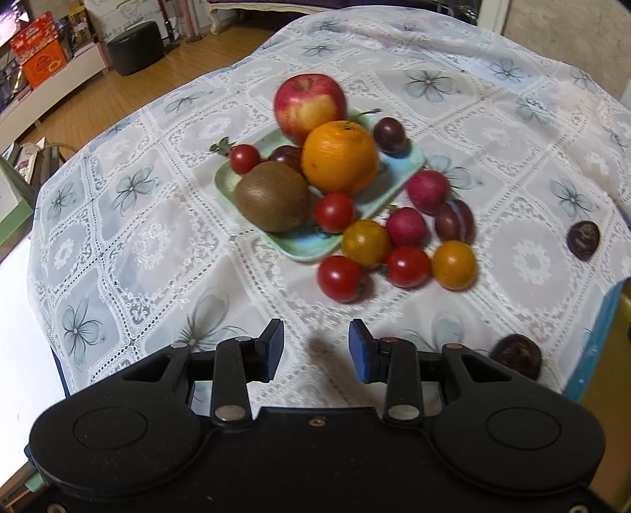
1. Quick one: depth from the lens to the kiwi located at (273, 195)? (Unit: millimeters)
214 mm
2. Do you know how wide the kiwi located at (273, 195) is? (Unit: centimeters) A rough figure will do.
6 cm
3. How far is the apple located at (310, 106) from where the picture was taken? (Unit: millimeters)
235 mm
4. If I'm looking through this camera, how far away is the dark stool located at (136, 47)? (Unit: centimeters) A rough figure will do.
126 cm
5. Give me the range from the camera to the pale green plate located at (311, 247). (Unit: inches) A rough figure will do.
9 in
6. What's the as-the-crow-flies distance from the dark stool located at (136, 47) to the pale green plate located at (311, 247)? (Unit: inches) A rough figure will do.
81 in
